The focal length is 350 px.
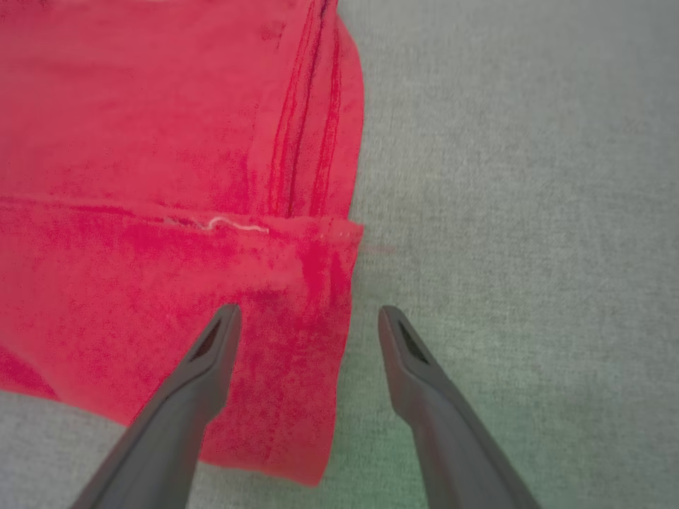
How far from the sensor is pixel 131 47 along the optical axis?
0.188 meters

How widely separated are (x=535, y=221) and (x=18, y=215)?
22.5 centimetres

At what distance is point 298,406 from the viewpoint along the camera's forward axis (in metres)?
0.120

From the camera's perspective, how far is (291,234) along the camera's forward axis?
132 mm

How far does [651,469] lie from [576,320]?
55 millimetres

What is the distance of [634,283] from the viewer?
14.9cm

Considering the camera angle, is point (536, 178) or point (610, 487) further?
point (536, 178)

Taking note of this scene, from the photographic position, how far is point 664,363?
0.139m

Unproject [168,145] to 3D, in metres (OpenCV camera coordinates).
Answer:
(-0.083, -0.053, 0.162)

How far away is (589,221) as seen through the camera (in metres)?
0.158

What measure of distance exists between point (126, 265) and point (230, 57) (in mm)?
129

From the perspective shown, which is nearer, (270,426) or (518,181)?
(270,426)

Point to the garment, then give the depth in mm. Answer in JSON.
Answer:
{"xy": [66, 177], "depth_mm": 153}

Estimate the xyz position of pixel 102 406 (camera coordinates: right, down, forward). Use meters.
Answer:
(-0.087, 0.056, 0.118)

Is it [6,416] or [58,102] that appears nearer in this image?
[6,416]

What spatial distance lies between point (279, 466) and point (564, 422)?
10.1 cm

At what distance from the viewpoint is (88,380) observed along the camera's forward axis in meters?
0.120

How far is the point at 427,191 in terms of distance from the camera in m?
0.160
